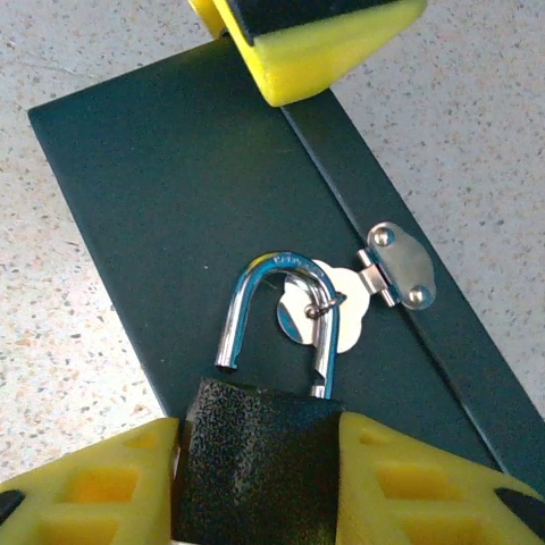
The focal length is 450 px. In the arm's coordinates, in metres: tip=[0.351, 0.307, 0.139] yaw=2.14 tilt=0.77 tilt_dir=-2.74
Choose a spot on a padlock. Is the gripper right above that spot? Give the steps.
Padlock: pixel (258, 436)
Where the gripper would land: (255, 442)
Offset right in the image ≈ -0.001 m
Offset up in the image ≈ 0.002 m
Image right, in the arm's axes = (cos(yaw), sin(yaw)) = (cos(2.14), sin(2.14)) = (-0.539, 0.842)
Image up, in the arm's axes = (-sin(yaw), cos(yaw)) = (-0.842, -0.539)
Move = offset right * image right + offset up * image up = -0.001 * (-0.539, 0.842) + 0.002 * (-0.842, -0.539) = (-0.001, -0.002) m
Target = tip + move = (0.351, 0.307) + (-0.001, -0.002) = (0.350, 0.305) m
Distance to move = sqrt((-0.001)^2 + (-0.002)^2) = 0.002 m
Lined up (within 0.02 m)? 0.002 < 0.02, so yes
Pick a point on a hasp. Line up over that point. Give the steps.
Hasp: pixel (397, 267)
Where the gripper would land: (255, 442)
Offset right in the image ≈ 0.035 m
Offset up in the image ≈ 0.039 m
Image right, in the arm's axes = (cos(yaw), sin(yaw)) = (cos(2.14), sin(2.14)) = (-0.539, 0.842)
Image up, in the arm's axes = (-sin(yaw), cos(yaw)) = (-0.842, -0.539)
Move = offset right * image right + offset up * image up = 0.035 * (-0.539, 0.842) + 0.039 * (-0.842, -0.539) = (-0.052, 0.008) m
Target = tip + move = (0.351, 0.307) + (-0.052, 0.008) = (0.299, 0.315) m
Distance to move = sqrt((-0.052)^2 + 0.008^2) = 0.053 m
Lined up to begin with (within 0.02 m)? 0.053 >= 0.02, so no
